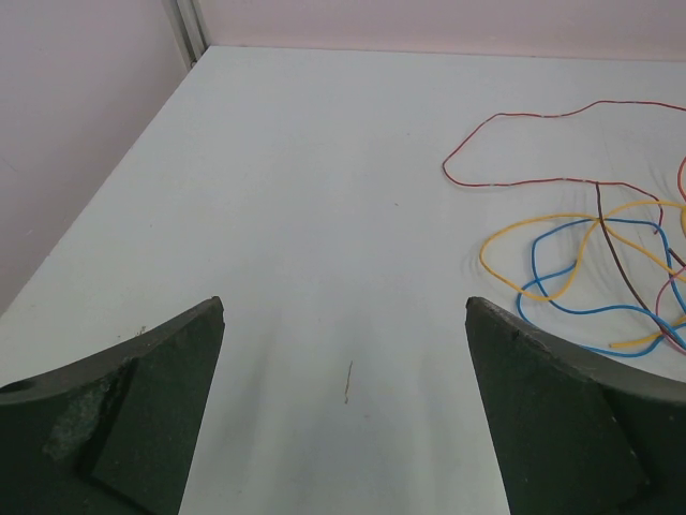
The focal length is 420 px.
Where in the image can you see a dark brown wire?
(613,252)

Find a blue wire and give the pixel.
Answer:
[575, 311]

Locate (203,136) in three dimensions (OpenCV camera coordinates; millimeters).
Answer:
(-133, -115, 387)

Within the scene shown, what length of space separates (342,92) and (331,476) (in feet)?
1.16

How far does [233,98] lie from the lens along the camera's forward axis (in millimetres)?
426

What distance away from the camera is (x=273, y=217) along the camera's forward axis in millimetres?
319

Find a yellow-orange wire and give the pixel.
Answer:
[536, 225]

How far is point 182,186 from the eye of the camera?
347 mm

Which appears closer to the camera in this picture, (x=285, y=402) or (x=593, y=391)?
(x=593, y=391)

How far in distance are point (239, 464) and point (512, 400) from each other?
0.16 meters

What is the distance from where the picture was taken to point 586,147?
1.173 ft

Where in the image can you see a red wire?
(521, 182)

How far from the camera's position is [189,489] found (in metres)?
0.21

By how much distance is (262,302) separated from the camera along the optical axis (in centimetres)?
27.3

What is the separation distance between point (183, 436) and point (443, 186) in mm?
272

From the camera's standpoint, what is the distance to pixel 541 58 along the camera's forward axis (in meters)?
0.45

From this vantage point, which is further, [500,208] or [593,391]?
[500,208]

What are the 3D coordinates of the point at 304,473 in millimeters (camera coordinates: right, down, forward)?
(-21, 107, 209)

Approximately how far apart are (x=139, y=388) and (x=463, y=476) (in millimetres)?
172

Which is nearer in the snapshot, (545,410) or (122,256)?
(545,410)

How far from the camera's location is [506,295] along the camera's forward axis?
10.58 inches
